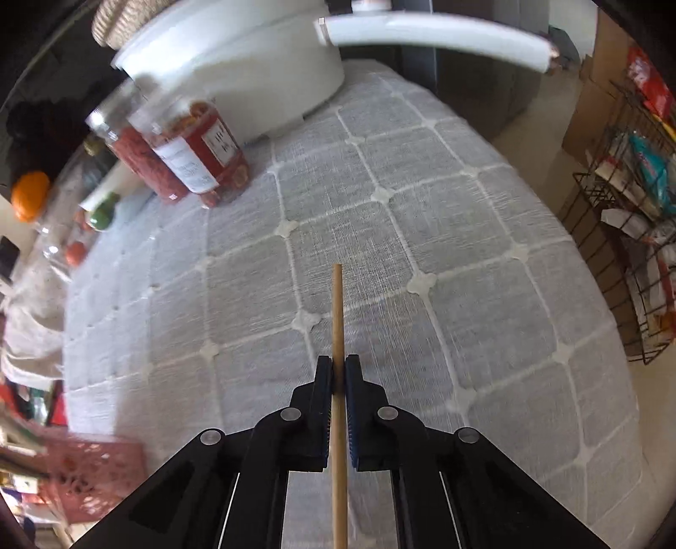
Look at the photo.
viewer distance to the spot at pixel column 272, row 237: 17.7 cm
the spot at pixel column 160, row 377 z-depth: 16.0 cm
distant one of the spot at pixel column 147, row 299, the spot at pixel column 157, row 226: the spot at pixel column 157, row 226
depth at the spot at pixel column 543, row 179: 46.6 cm
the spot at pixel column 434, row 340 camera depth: 12.9 cm
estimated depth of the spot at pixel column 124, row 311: 19.4 cm
